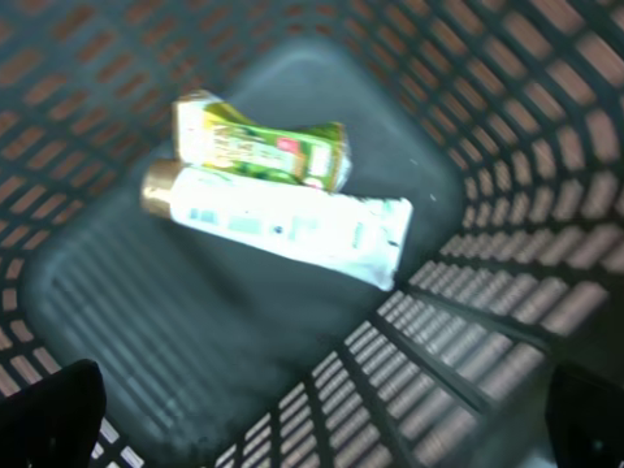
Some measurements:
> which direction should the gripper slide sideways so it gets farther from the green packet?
right
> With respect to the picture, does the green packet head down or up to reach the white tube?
down
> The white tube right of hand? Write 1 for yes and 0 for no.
1
